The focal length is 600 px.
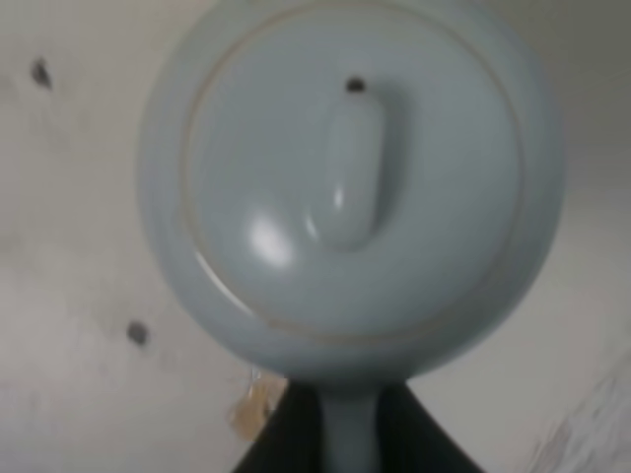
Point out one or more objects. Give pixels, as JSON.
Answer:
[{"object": "teapot", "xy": [350, 188]}]

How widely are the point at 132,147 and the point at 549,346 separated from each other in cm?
21.5

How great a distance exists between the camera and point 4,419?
0.934 feet

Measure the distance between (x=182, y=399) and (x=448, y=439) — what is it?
21.8cm

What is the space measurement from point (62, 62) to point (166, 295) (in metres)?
0.113

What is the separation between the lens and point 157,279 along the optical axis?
0.280m

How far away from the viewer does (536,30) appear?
271 millimetres

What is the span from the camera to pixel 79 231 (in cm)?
27.6

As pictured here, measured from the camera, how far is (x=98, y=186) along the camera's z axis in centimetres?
27.4

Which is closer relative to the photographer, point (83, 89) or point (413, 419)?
point (413, 419)

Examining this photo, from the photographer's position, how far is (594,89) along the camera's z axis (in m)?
0.274

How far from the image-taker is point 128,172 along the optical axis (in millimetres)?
274

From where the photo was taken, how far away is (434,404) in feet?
0.948

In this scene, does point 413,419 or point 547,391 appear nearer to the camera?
point 413,419

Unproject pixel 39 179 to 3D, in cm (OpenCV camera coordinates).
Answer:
(-12.5, -2.6, 27.3)

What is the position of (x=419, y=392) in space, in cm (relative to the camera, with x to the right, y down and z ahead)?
(4.9, 7.4, 28.9)

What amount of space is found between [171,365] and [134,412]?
1.13 inches
